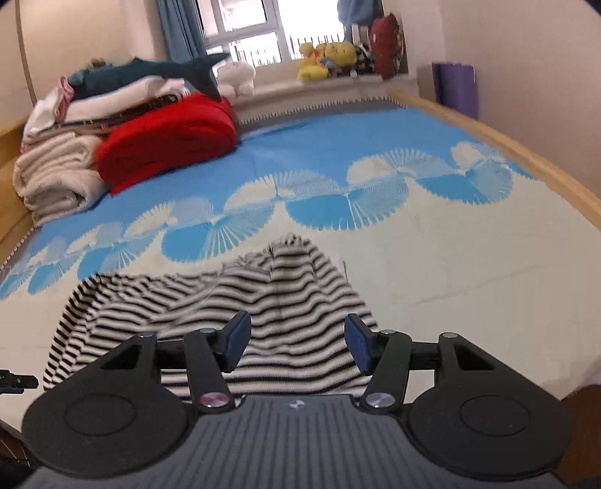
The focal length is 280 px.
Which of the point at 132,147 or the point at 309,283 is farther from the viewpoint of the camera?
the point at 132,147

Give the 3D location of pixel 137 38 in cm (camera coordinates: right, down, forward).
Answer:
(-95.8, -128.8, 111.1)

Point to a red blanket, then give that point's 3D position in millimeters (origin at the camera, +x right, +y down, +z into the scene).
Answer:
[169,138], at (-471, -421, 905)

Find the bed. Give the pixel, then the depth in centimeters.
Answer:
[469, 263], 37.4 centimeters

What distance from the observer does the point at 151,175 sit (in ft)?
3.261

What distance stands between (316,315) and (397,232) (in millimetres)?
228

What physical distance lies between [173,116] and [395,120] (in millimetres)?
848

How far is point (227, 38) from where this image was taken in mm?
1758

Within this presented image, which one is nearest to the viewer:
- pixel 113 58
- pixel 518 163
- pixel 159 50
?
pixel 518 163

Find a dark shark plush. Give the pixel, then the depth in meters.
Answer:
(150, 69), 0.925 meters

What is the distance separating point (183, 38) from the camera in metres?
1.484

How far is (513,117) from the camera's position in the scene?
853 millimetres

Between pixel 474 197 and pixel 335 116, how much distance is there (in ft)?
2.714

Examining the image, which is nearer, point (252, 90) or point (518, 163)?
point (518, 163)

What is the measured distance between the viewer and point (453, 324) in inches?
12.06

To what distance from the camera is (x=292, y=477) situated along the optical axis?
1.42 inches

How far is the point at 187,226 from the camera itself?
0.637 meters

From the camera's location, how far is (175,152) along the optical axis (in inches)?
37.63

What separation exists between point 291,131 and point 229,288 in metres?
0.901

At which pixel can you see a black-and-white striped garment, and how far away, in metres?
(293, 285), 0.364 metres

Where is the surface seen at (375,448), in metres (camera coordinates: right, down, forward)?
(0.015, 0.037, 0.042)
